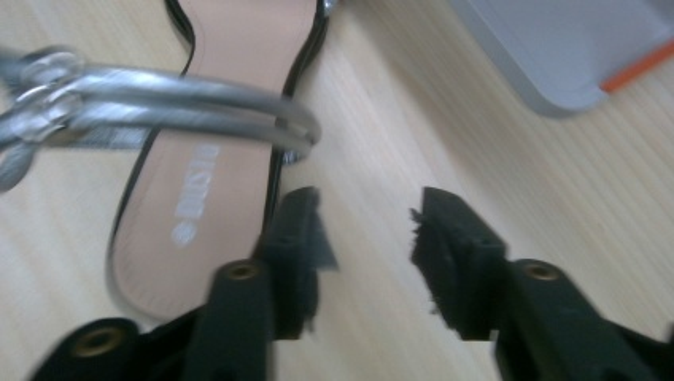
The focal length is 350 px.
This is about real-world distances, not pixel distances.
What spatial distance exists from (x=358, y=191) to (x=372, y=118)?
0.131 feet

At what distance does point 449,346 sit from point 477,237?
11.0 cm

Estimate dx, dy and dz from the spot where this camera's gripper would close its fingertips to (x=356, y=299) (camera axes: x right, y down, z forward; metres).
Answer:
(0.001, 0.046, 0.052)

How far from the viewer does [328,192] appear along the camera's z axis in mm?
174

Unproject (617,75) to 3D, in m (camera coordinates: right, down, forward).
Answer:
(0.149, -0.061, 0.182)

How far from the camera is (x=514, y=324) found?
0.217 feet

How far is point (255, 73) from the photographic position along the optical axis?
0.174m

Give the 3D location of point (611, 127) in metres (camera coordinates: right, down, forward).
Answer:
(0.150, -0.034, 0.188)

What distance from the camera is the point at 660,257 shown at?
17.5 cm

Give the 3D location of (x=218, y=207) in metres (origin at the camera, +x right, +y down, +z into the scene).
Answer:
(-0.051, 0.007, 0.148)

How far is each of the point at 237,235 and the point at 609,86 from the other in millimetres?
202

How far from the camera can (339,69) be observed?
0.612 ft

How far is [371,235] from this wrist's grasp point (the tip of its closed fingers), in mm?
61

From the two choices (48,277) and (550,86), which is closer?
(48,277)

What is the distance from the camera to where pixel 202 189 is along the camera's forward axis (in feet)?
0.490

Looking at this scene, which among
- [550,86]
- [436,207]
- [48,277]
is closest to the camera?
[436,207]

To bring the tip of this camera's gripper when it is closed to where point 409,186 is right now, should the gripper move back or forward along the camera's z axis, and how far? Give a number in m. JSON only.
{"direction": "forward", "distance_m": 0.064}

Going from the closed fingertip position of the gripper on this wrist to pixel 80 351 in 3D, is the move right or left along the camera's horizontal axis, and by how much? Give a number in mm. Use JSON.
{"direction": "left", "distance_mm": 49}

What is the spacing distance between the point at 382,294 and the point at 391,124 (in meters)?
0.086

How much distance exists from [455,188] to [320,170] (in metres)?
0.070

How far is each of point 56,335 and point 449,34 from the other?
0.248 m

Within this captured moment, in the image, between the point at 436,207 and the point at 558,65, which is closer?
the point at 436,207

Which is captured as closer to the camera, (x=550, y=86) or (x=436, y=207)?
(x=436, y=207)

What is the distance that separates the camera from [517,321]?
63 mm

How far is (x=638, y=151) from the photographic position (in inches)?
7.31

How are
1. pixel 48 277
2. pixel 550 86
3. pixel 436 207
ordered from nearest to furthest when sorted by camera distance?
pixel 436 207, pixel 48 277, pixel 550 86

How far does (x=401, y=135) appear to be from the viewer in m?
0.181
